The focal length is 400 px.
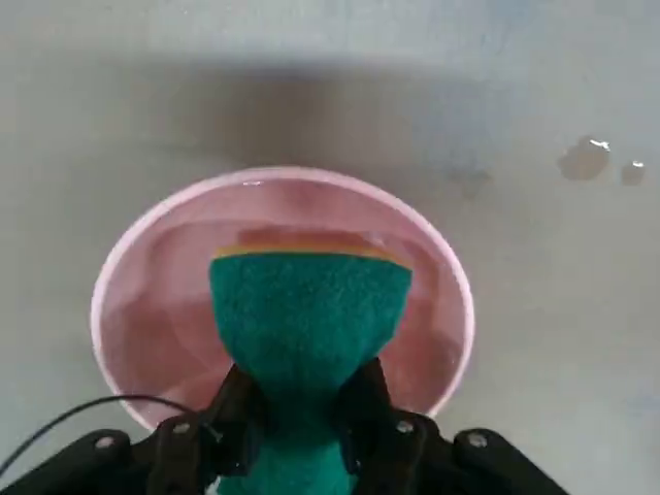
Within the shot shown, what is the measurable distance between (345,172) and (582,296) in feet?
0.470

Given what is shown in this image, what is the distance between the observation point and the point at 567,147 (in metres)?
0.173

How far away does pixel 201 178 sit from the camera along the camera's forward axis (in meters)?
0.168

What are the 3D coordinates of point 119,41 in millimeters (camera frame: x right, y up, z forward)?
(-78, 77, 144)

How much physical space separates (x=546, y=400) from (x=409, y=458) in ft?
0.647

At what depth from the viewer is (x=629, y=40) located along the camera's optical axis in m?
0.155

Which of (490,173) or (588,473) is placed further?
(588,473)

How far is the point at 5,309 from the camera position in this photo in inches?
7.48

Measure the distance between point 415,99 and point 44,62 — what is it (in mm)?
140

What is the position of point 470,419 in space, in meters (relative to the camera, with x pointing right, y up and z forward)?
(0.085, -0.103, 0.245)

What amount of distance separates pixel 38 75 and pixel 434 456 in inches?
7.26

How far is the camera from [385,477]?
0.268ft

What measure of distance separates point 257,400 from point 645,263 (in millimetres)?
204

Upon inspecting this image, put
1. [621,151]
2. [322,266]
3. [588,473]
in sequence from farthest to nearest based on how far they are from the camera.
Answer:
1. [588,473]
2. [621,151]
3. [322,266]

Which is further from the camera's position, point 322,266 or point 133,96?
point 133,96

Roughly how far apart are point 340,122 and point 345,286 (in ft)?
0.242

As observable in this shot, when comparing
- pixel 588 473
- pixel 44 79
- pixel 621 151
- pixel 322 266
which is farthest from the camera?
pixel 588 473

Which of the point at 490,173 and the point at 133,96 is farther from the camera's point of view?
the point at 490,173

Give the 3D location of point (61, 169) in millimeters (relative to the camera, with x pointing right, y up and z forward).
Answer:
(-112, 34, 163)

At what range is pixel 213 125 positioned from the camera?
15.9cm

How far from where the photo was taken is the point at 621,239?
195mm

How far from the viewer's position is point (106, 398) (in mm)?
217

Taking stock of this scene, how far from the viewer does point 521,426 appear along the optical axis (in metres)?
0.251
